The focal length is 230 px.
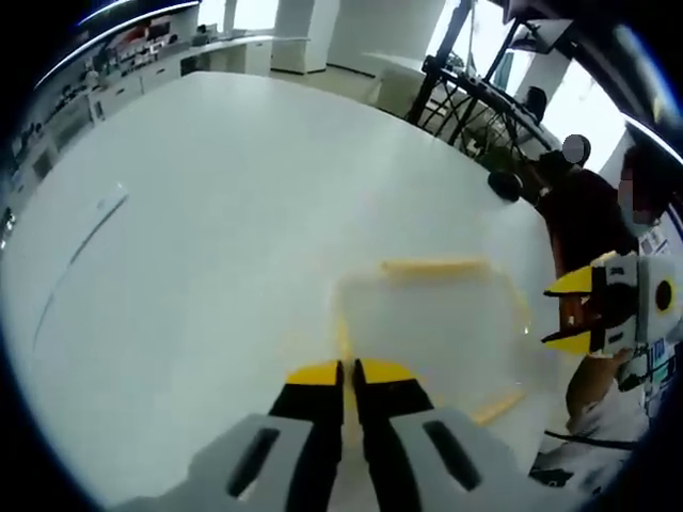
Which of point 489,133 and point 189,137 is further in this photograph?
point 489,133

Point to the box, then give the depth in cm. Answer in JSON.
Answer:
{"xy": [427, 341], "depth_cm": 15.9}

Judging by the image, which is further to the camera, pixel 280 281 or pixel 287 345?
pixel 280 281

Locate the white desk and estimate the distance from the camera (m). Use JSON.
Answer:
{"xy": [213, 235], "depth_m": 0.169}

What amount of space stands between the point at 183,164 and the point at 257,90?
294mm

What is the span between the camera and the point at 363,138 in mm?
302

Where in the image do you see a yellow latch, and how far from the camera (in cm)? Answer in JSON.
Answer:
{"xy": [437, 264], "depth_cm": 20.2}

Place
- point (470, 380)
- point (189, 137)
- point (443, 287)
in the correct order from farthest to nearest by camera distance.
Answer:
point (189, 137) → point (443, 287) → point (470, 380)

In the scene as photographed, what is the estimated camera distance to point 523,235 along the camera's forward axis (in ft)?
0.903

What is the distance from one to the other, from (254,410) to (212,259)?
0.117 metres

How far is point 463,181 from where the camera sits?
0.303 meters

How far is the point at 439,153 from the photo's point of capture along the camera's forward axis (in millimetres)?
336

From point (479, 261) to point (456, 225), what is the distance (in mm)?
51

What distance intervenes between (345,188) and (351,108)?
250 mm

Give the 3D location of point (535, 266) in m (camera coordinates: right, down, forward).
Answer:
(0.278, 0.016, 0.245)

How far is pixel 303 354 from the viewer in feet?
0.451

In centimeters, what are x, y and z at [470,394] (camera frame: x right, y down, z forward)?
(9.9, 11.2, 13.5)

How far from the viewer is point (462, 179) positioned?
1.001ft

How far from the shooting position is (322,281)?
0.169m

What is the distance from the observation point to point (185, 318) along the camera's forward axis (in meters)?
0.128
